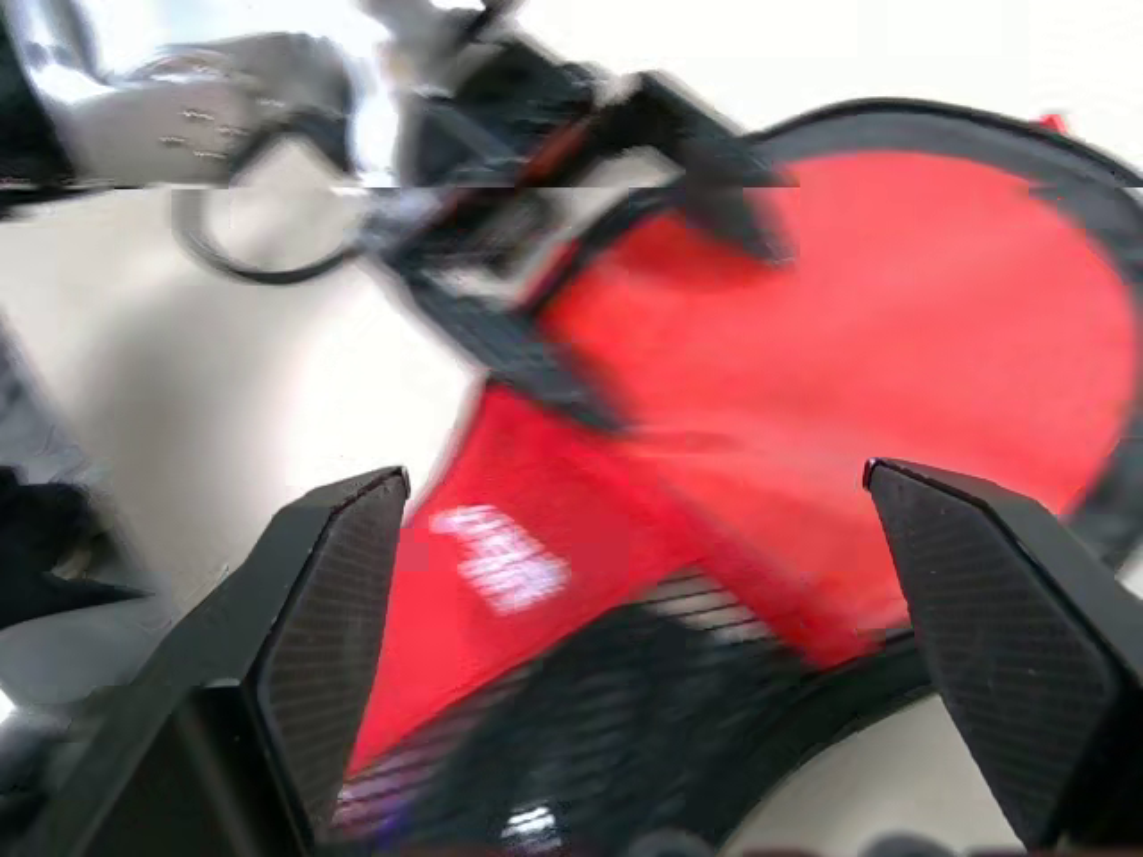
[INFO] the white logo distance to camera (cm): 19.1
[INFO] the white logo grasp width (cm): 2.0
